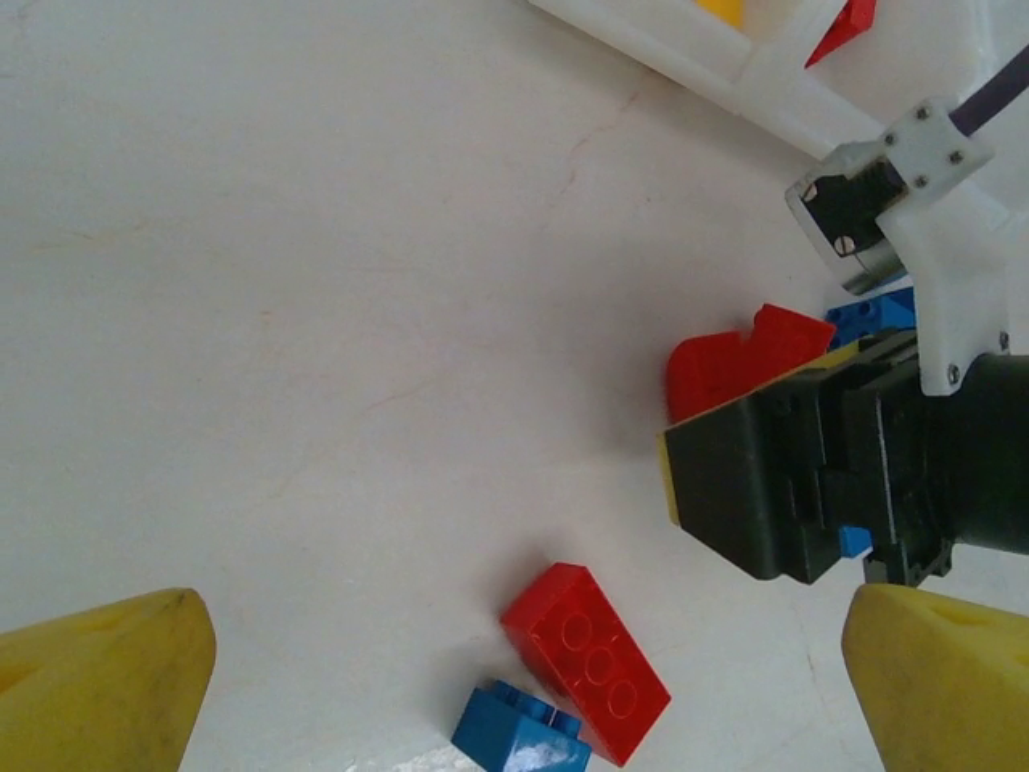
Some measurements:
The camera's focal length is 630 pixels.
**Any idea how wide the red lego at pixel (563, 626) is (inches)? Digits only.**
1.3

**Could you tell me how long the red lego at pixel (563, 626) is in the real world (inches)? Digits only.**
2.6

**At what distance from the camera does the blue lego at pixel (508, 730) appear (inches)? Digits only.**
7.6

